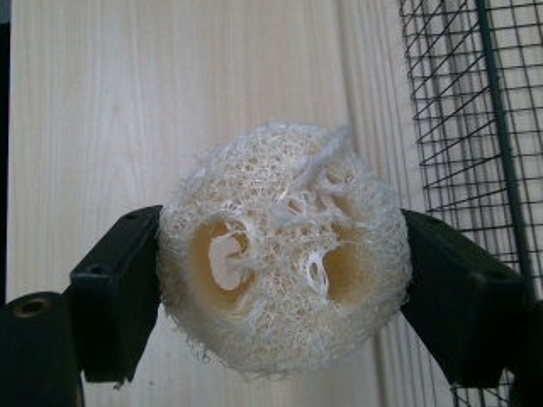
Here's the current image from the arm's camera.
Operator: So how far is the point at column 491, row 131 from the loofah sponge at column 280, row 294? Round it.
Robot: About 8 inches
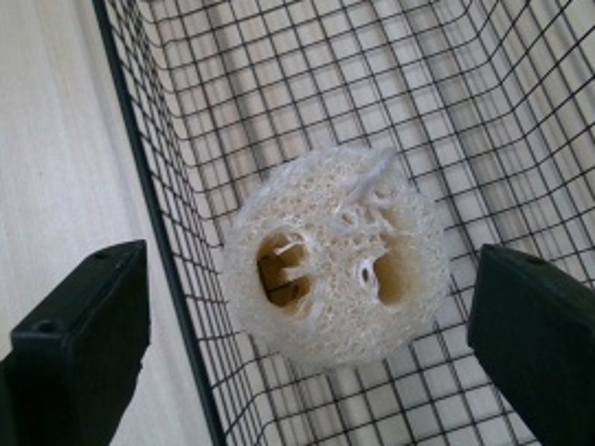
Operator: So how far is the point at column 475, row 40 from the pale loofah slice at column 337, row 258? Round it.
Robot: About 6 inches
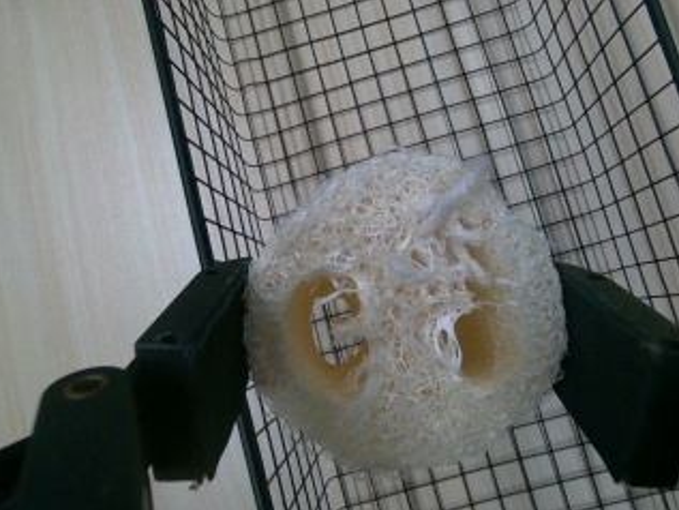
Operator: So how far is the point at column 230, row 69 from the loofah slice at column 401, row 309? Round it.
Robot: About 8 inches
